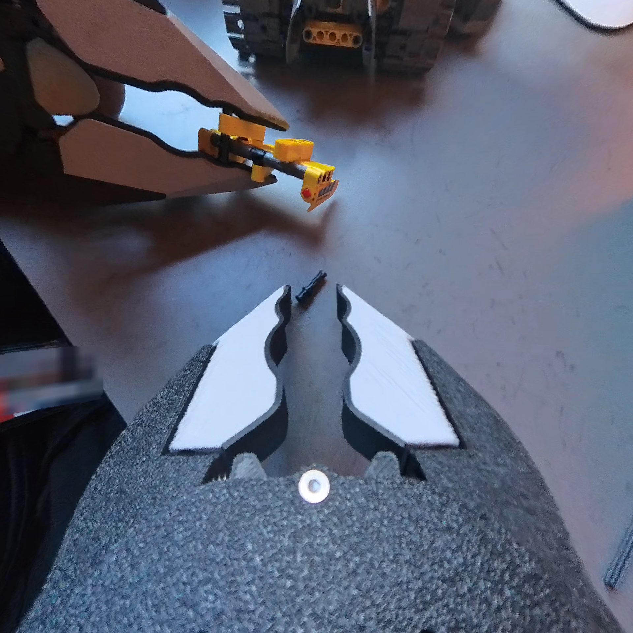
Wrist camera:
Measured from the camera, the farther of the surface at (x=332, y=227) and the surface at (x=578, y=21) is the surface at (x=578, y=21).
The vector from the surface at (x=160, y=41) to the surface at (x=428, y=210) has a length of 164mm.
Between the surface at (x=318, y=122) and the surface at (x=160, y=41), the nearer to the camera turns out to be the surface at (x=160, y=41).
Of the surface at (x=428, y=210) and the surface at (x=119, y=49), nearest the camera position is the surface at (x=119, y=49).
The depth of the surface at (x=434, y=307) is 165mm.
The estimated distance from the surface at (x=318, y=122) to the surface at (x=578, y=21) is 269mm.
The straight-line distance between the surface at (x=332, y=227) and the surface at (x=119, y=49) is 124mm.
